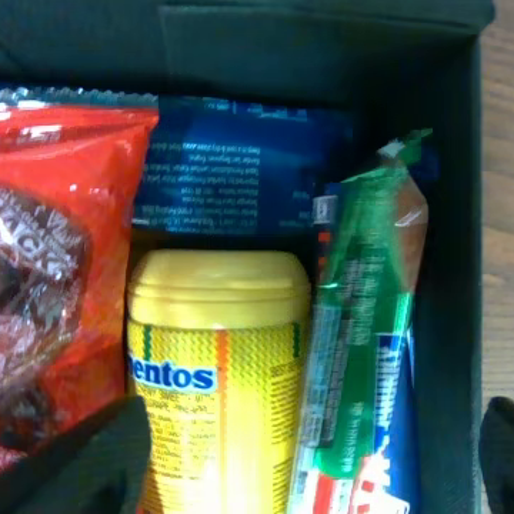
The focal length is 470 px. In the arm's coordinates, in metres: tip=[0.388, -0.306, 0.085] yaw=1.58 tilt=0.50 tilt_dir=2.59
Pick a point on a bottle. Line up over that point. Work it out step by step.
Bottle: at (219, 301)
Going straight down, the gripper lands at: (270, 370)
Offset right in the picture ≈ -0.015 m
Offset up in the picture ≈ 0.020 m
Picture right, in the arm's axes = (cos(yaw), sin(yaw)) = (cos(1.58), sin(1.58)) = (-0.009, 1.000)
Picture up, in the arm's axes = (-sin(yaw), cos(yaw)) = (-1.000, -0.009)
Move = offset right × picture right + offset up × picture up = -0.015 × (-0.009, 1.000) + 0.020 × (-1.000, -0.009) = (-0.020, -0.015) m
New position = tip + move = (0.388, -0.306) + (-0.020, -0.015) = (0.368, -0.321) m
Length of the move = √((-0.020)² + (-0.015)²) = 0.025 m
Lined up before moving (within 0.02 m)? 0.025 ≥ 0.02, so no
